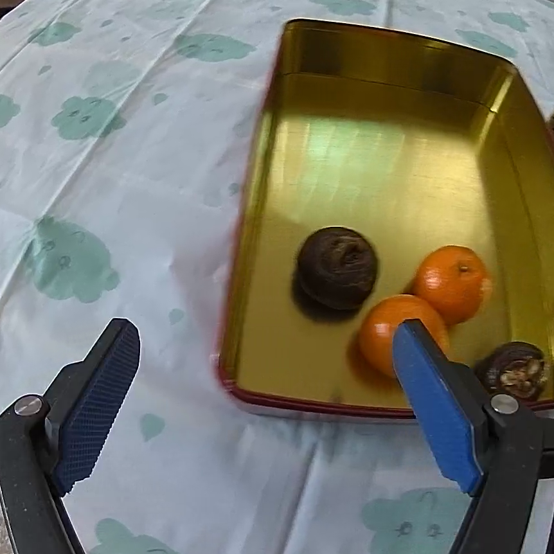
(1) Which side edge of the frame is the gold tray at (416,142) farthest from: left or right?
Solution: left
(2) Would swinging the camera left bring the gold tray at (416,142) closer to the middle of the image?
Solution: no
